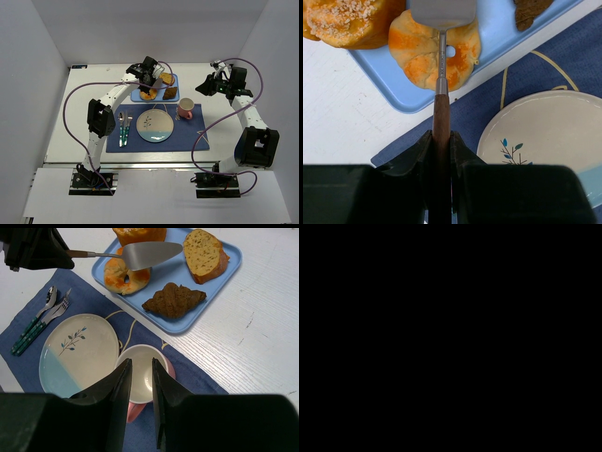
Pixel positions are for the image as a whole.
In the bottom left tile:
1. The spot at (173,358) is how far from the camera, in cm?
34.0 cm
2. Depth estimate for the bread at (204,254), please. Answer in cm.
35.8 cm
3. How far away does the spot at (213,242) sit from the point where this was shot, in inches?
13.9 in
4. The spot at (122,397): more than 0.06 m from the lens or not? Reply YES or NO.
YES
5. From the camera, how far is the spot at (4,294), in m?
0.577 m
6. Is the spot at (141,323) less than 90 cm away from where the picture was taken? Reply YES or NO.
YES
